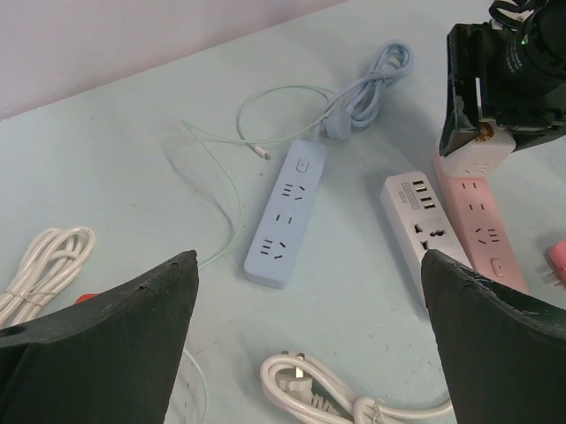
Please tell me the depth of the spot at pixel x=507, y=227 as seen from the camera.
The depth is 40.8 centimeters.
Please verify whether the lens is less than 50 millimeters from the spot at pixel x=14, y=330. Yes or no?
No
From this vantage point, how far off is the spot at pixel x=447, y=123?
Looks like 37.4 centimeters.
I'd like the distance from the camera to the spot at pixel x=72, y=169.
The depth is 46.2 centimeters.
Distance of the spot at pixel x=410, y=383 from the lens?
32.8 centimeters from the camera.
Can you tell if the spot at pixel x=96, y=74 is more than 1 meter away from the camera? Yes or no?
No
